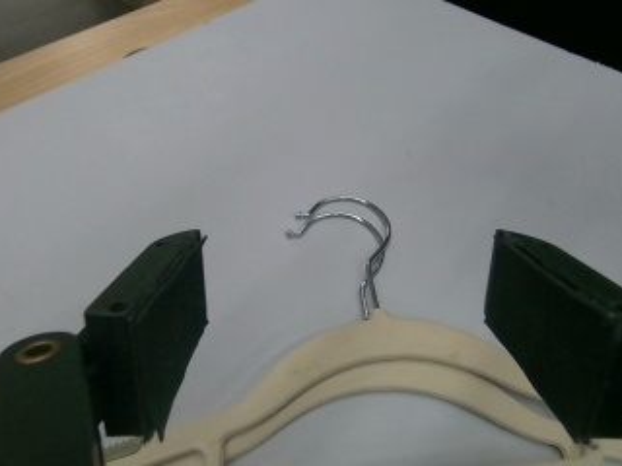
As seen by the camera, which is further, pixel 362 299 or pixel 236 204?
pixel 236 204

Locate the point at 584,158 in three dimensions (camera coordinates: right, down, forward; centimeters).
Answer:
(18.2, -5.0, 28.4)

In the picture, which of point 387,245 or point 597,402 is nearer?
point 597,402

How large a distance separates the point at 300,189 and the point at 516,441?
16.4 centimetres

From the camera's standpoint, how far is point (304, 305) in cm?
20.6

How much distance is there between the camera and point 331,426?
0.569 ft

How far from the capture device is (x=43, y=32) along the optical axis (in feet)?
4.731

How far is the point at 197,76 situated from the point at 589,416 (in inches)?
12.31

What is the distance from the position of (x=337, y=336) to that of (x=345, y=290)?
0.089 feet

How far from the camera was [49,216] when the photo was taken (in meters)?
0.228

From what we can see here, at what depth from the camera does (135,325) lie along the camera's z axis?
65mm

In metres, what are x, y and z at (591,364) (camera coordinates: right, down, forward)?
(0.047, 0.022, 0.070)

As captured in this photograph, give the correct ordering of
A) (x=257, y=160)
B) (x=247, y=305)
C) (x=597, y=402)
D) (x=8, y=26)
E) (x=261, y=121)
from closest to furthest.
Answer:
(x=597, y=402) < (x=247, y=305) < (x=257, y=160) < (x=261, y=121) < (x=8, y=26)

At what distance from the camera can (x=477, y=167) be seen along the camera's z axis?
273 millimetres

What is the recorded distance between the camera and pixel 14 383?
0.057 metres

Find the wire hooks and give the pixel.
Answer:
(360,220)

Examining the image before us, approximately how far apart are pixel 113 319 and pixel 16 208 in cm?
21.4

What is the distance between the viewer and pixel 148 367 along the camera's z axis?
69 mm
